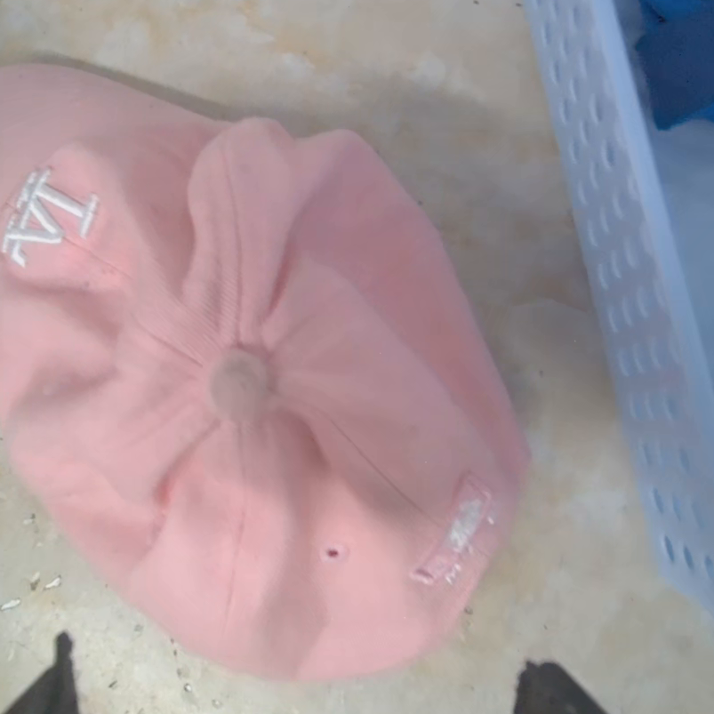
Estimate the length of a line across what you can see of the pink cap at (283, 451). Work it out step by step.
Physical span ~ 24.1 cm
Edges: (67, 68), (402, 663)
Span in the image = sqrt((402 - 67)**2 + (663 - 68)**2) = 683 px
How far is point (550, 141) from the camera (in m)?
0.234
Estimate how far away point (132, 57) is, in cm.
26.9
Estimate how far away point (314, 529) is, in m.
0.156
